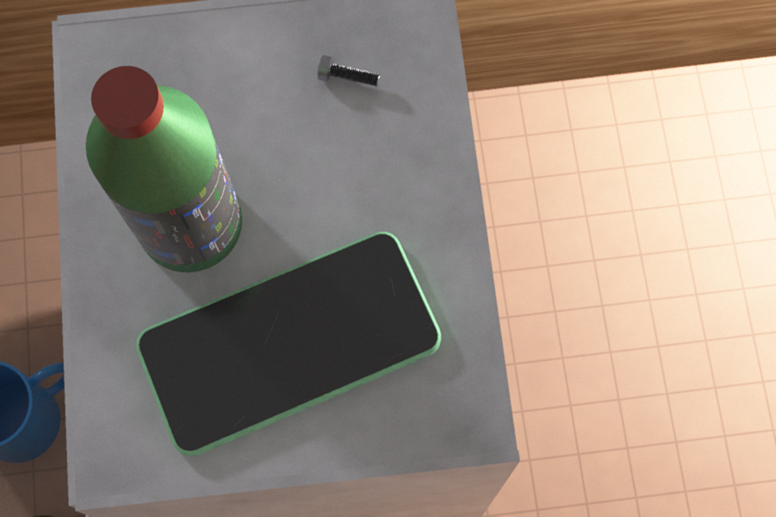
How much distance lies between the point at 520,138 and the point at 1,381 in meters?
0.606

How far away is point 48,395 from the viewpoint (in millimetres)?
1263

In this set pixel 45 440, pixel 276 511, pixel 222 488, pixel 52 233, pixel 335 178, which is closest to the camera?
pixel 222 488

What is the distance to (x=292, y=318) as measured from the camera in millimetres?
695

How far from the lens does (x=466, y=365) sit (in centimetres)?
69.5

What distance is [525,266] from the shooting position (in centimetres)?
132.7

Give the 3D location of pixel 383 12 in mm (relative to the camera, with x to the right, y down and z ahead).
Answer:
(-3, -150, 758)

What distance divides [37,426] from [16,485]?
0.301 feet

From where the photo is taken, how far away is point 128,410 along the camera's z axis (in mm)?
690

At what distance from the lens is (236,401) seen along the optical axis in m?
0.682

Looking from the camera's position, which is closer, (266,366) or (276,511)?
(266,366)

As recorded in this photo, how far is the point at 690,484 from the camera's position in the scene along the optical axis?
1.259 m

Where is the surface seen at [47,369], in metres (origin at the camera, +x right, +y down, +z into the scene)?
(-0.330, 0.108, 1.210)

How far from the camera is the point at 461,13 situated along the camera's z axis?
4.963 ft

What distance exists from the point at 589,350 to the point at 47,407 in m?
0.554

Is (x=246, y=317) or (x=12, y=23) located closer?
(x=246, y=317)

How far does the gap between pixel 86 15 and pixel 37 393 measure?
0.556 m
